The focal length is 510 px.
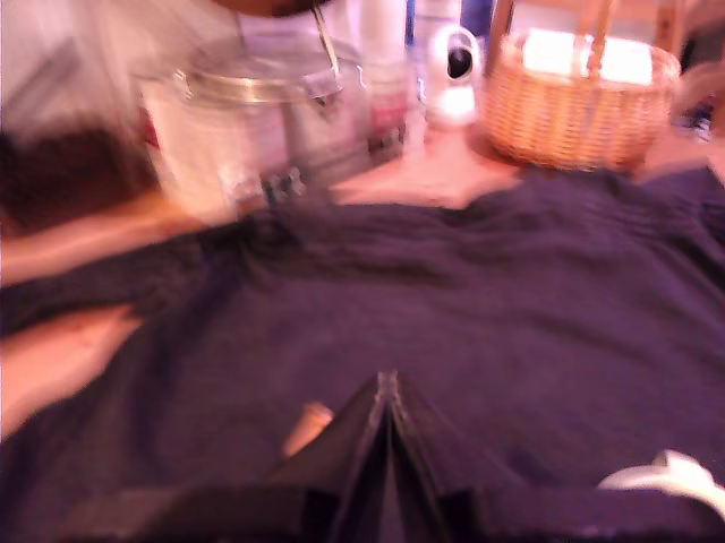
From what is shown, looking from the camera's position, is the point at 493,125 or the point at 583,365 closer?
the point at 583,365

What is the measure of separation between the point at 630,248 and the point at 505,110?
10.62 inches

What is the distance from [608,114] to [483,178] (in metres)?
0.151

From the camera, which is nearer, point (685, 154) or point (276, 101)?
point (276, 101)

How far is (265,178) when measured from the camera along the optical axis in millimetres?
503

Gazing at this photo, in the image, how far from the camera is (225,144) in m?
0.466

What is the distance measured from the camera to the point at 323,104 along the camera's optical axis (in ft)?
1.728

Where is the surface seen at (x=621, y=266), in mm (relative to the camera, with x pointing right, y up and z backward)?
(215, 8, -432)

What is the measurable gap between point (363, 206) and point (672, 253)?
0.274m

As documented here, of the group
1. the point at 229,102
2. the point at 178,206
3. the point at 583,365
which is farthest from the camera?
the point at 178,206

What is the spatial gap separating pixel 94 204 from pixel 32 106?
0.347 feet

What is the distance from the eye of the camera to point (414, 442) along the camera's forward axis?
0.091 metres

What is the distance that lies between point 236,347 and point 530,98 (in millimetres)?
444

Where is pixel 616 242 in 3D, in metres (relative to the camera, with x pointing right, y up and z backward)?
(0.218, 0.029, -0.447)

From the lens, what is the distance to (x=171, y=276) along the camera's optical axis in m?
0.439

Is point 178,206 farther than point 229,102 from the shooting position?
Yes

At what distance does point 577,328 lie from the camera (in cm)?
40.0

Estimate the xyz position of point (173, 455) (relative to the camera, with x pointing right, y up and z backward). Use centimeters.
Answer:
(-11.6, -10.9, -31.1)

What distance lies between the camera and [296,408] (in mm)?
340

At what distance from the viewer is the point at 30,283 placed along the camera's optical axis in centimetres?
41.4

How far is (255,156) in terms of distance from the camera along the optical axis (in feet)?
1.587

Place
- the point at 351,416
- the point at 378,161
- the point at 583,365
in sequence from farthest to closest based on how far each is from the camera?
1. the point at 378,161
2. the point at 583,365
3. the point at 351,416

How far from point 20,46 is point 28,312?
0.262 metres
